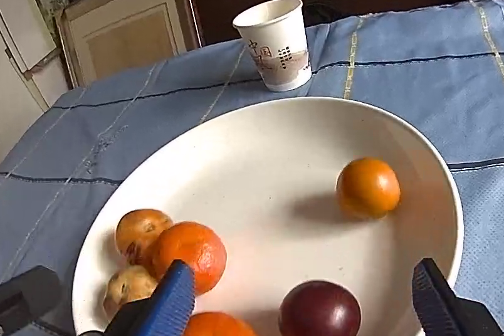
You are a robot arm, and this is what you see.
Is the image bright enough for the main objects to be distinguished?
Yes, the scene is lit well enough for the main objects to be distinguished clearly.

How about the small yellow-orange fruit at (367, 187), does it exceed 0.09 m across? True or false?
False.

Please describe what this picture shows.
The picture shows a large pale dish holding several pieces of round produce on a blue cloth, with a paper cup behind it and parts of a gripper at the lower edge.

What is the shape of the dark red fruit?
Round, slightly oval.

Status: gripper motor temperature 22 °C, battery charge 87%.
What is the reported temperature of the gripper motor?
The reported gripper motor temperature is 22 °C.

